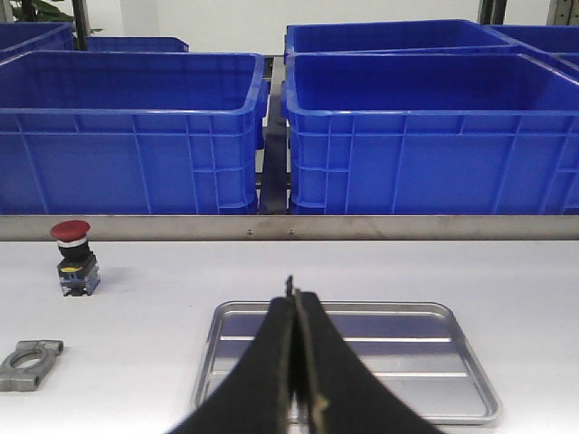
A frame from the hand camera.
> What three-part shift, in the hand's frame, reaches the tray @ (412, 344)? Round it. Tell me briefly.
It needs 0.11 m to the right, 0.19 m down and 0.24 m forward.
